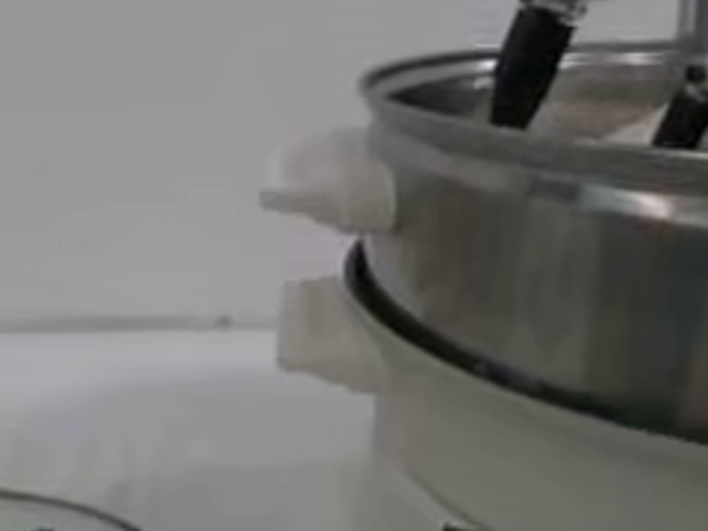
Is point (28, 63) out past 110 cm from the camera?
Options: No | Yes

No

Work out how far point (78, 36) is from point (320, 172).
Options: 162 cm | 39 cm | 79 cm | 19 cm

39 cm

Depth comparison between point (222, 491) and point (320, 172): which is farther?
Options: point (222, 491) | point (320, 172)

point (222, 491)

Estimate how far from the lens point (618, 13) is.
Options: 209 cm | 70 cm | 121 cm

70 cm

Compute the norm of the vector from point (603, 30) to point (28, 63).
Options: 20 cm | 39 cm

39 cm

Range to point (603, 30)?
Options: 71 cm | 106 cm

71 cm

